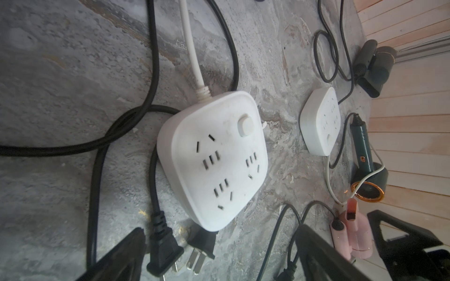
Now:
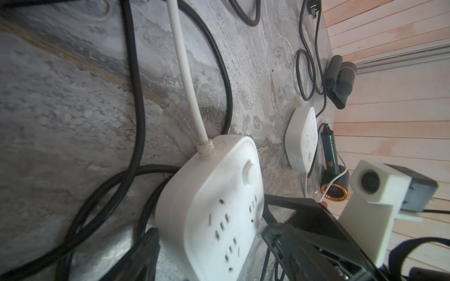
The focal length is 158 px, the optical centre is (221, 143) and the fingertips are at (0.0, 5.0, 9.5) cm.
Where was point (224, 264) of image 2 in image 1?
[213, 196]
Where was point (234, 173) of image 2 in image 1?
[227, 118]
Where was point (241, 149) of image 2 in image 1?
[237, 100]
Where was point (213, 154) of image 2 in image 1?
[208, 98]
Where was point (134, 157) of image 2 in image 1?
[148, 95]
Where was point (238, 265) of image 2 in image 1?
[231, 208]
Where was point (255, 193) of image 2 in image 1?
[254, 150]
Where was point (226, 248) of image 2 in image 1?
[216, 183]
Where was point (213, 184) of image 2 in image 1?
[203, 118]
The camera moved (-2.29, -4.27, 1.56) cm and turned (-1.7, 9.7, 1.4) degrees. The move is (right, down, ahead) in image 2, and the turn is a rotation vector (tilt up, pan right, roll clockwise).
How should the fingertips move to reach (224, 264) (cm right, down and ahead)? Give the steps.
In image 1: (213, 196)
Lens distortion: small
Without the rotation = (213, 196) rotated by (1.7, -9.7, -1.4) degrees = (187, 192)
Disparity in y = 192 - 264 = -72 px
Pixels from centre = 192 - 143 = 49 px
Depth = (focal length · move down - pixels from centre · move ahead) / disparity = (158 · (-4.27) - 49 · 1.56) / (-72) = (-674.66 - 76.44) / (-72) = -751.1 / (-72) = 10.4 cm
Right of the camera ≈ 0.2 cm
Down from the camera ≈ 7.4 cm
From the fingertips = (right, down, depth) - fingertips = (0.2, 7.4, 10.4) - (0.0, 5.0, 9.5) = (0.2, 2.4, 0.9) cm
Between the fingers? no
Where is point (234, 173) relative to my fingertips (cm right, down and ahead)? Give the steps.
In image 1: (227, 118)
Lens distortion: small
Without the rotation = (227, 118) rotated by (1.7, -9.7, -1.4) degrees = (199, 113)
Disparity in y = 113 - 173 = -60 px
Pixels from centre = 113 - 143 = -30 px
Depth = (focal length · move down - pixels from centre · move ahead) / disparity = (158 · (-4.27) - (-30) · 1.56) / (-60) = (-674.66 - (-46.8)) / (-60) = -627.86 / (-60) = 10.5 cm
Right of the camera = (x - centre x) · depth / focal length = (234 - 221) · 10.5 / 158 = 0.9 cm
Down from the camera = (y - centre y) · depth / focal length = (173 - 143) · 10.5 / 158 = 2.0 cm
From the fingertips = (right, down, depth) - fingertips = (0.9, 2.0, 10.5) - (0.0, 5.0, 9.5) = (0.9, -3.0, 1.0) cm
Between the fingers? no
